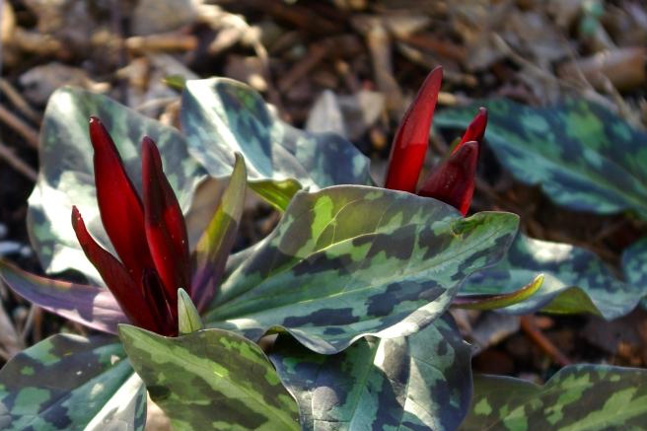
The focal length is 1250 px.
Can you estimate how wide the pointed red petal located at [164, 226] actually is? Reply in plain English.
My estimate is 1.1 centimetres.

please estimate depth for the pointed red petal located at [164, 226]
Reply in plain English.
37.2 centimetres or so.

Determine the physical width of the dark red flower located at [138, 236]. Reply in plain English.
It's about 3.2 centimetres across.

